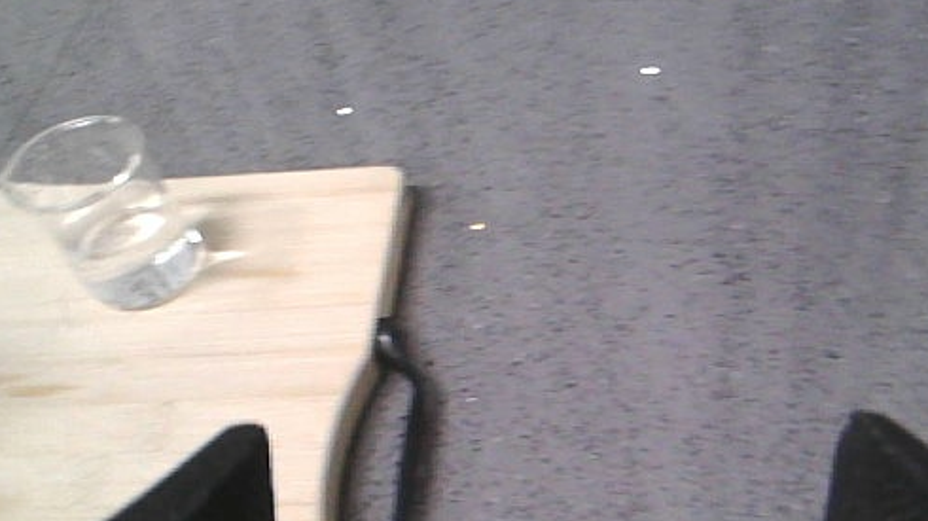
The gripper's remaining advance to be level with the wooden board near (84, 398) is 19.9 centimetres.
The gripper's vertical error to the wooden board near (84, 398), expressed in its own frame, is 10.4 centimetres down.
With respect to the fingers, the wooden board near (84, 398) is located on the left.
